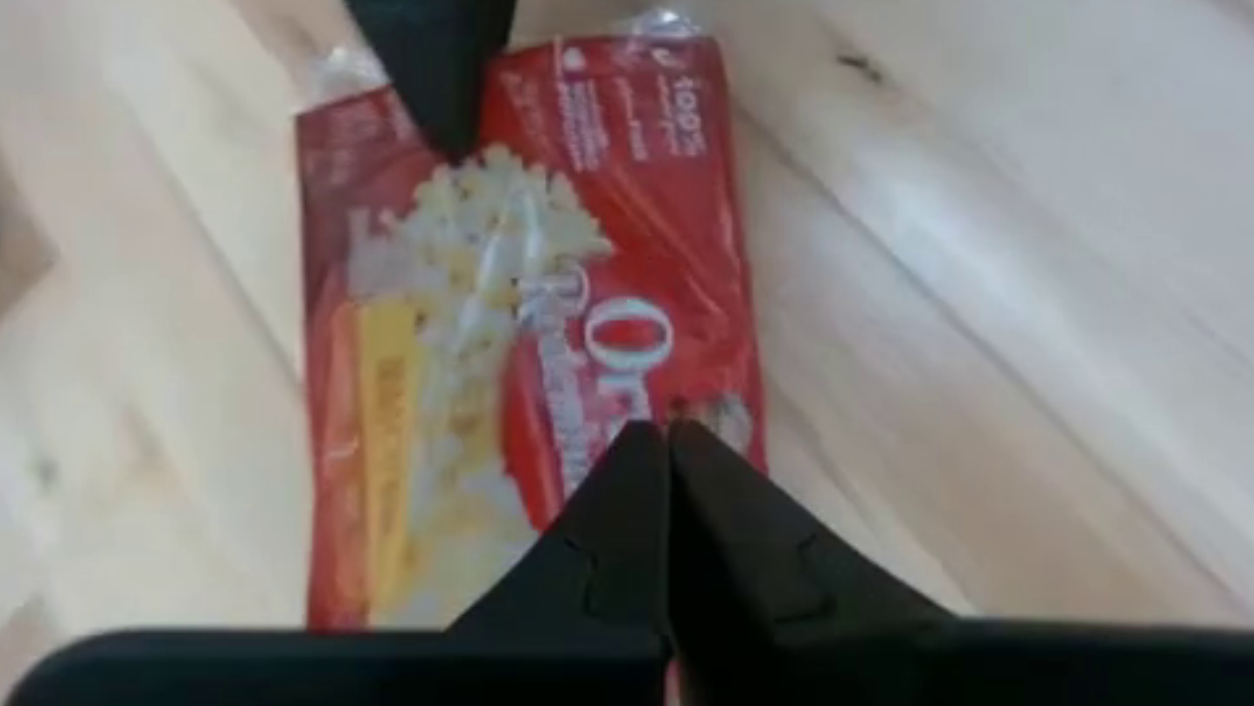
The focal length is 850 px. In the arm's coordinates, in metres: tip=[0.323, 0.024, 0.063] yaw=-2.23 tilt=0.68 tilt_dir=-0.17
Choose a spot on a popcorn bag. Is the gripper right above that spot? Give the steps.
Popcorn bag: at (531, 282)
Going straight down, the gripper lands at: (739, 474)
Error right in the image: about -0.033 m
Error up in the image: about 0.035 m
Image right, in the arm's axes = (cos(yaw), sin(yaw)) = (cos(-2.23), sin(-2.23)) = (-0.612, -0.790)
Image up, in the arm's axes = (-sin(yaw), cos(yaw)) = (0.790, -0.612)
Move = error right * image right + error up * image up = -0.033 * (-0.612, -0.790) + 0.035 * (0.790, -0.612) = (0.048, 0.005) m
New position = tip + move = (0.323, 0.024) + (0.048, 0.005) = (0.371, 0.029) m
Distance to move = sqrt(0.048^2 + 0.005^2) = 0.048 m
Lined up (within 0.02 m)? 0.048 >= 0.02, so no
